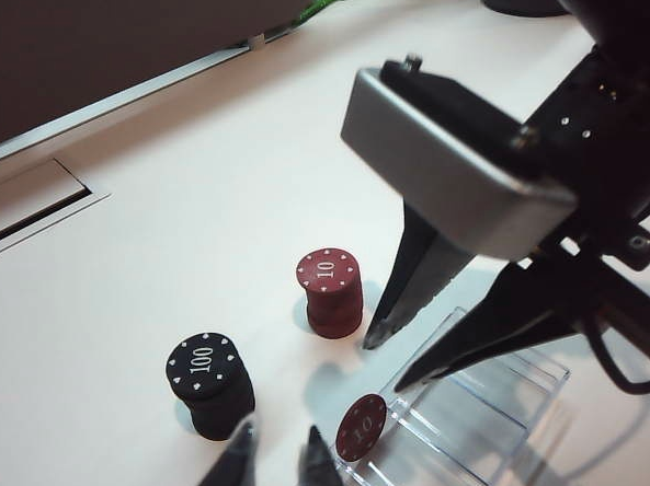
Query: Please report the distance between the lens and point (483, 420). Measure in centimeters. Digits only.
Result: 29.1
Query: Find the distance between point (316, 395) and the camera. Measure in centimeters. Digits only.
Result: 31.0
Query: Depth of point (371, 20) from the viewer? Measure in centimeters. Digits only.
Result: 75.6
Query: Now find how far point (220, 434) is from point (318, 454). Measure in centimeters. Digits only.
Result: 22.7
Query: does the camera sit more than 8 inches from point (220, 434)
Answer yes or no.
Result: Yes
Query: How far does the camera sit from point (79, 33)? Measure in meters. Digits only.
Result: 0.525
